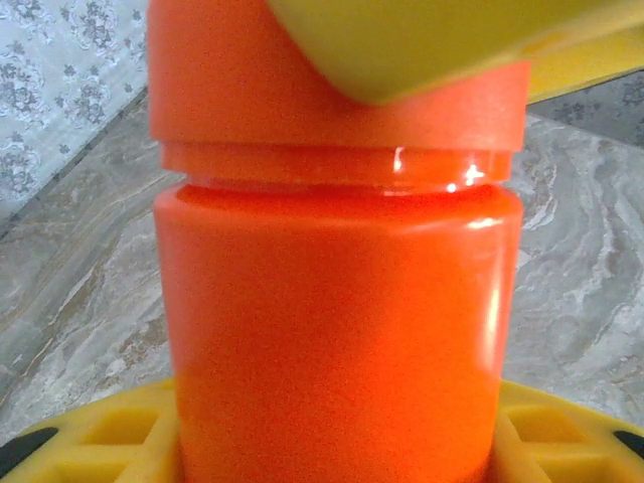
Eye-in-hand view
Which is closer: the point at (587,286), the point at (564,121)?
the point at (587,286)
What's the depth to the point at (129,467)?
~5.4 cm
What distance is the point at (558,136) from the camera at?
~50.9 cm
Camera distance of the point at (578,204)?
~45.4 cm
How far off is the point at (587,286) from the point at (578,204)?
~10.5 cm
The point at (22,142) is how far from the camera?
~40.7 cm
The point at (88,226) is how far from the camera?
~42.0 cm
